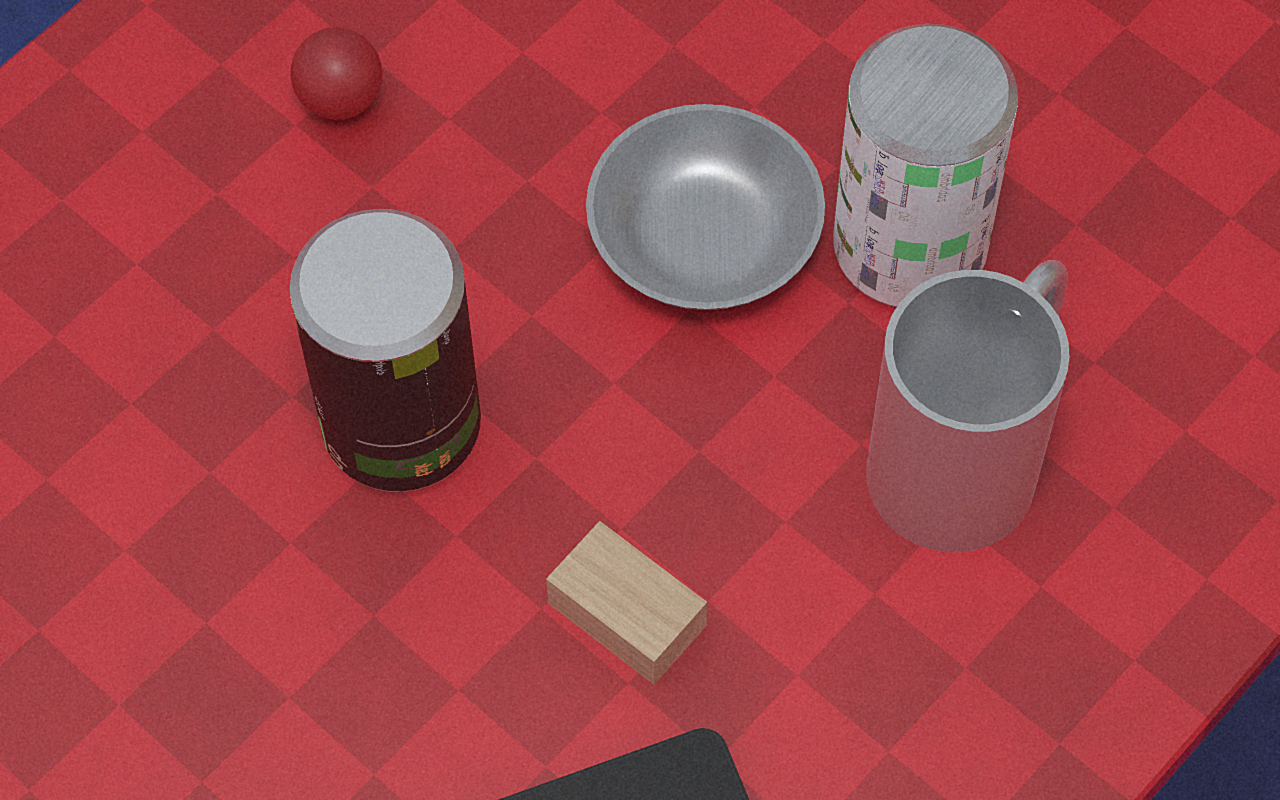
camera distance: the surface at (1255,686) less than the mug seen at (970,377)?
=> No.
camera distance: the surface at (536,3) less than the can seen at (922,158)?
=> No.
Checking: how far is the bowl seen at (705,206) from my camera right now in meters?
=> 1.23 metres.
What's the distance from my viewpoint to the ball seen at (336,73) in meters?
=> 1.23 metres.
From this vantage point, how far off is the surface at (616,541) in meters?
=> 1.14 metres.
